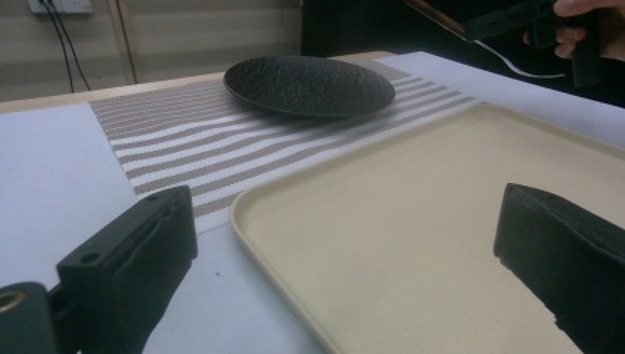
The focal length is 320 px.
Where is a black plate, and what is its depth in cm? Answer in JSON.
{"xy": [308, 86], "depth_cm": 42.5}
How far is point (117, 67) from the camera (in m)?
1.285
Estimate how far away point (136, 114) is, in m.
0.332
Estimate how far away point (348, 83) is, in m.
0.437
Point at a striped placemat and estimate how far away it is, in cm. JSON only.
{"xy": [192, 139], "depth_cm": 29.9}
